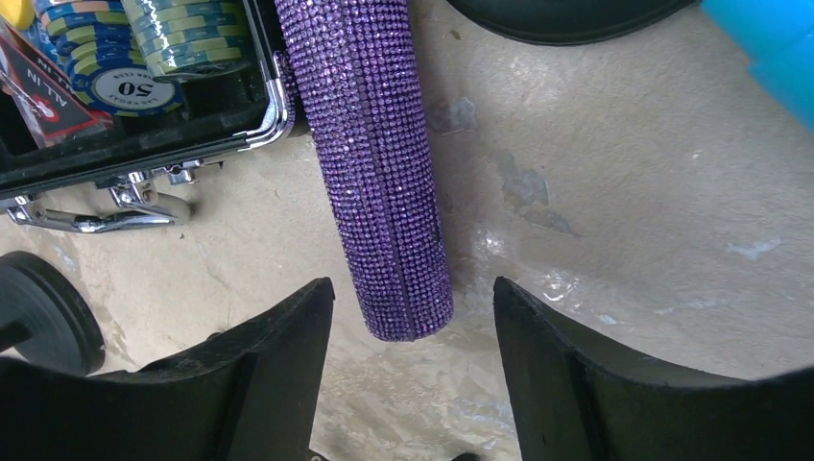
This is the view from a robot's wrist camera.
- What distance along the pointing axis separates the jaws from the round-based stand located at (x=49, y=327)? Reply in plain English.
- Approximately 7.6 cm.
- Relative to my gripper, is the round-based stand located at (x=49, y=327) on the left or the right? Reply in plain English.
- Left!
